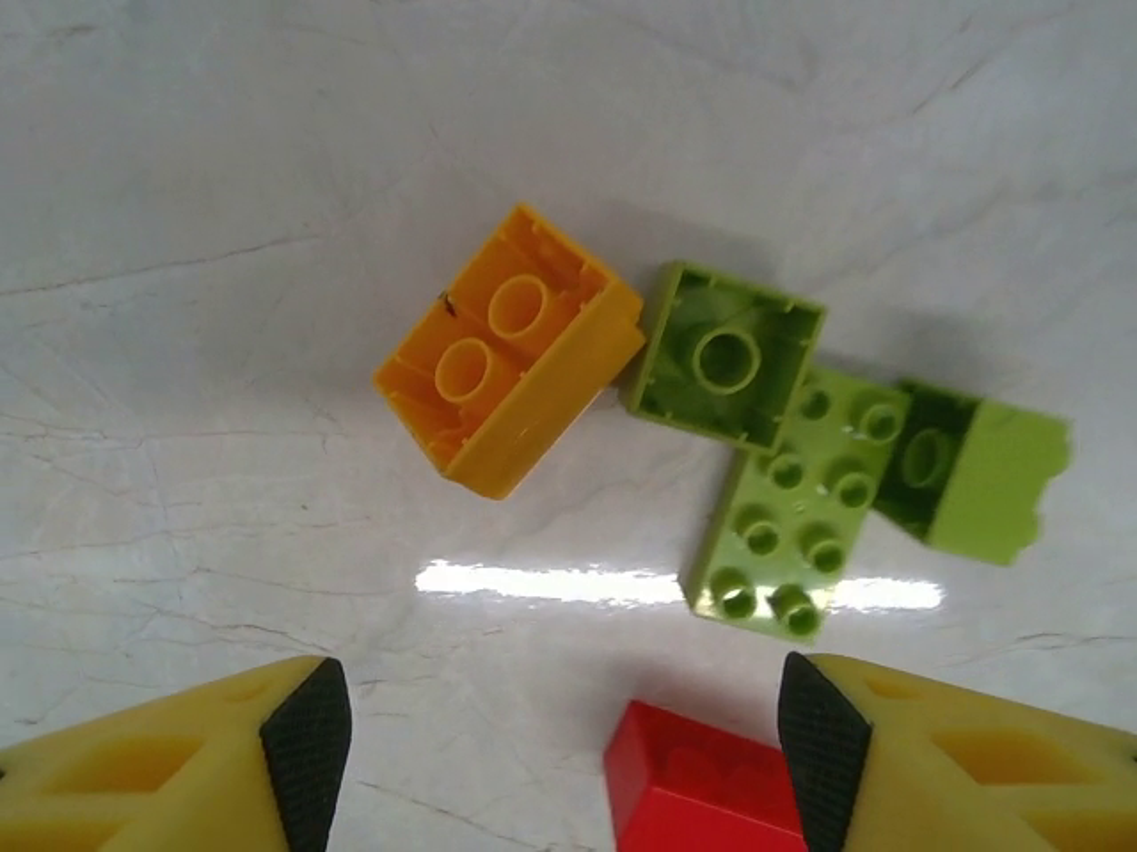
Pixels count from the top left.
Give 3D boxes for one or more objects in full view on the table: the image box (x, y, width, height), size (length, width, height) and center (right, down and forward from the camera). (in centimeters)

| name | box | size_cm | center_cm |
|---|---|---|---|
| orange toy brick | [375, 206, 270, 293] | [4.7, 3.4, 3.7] | [-1.2, -1.5, 14.0] |

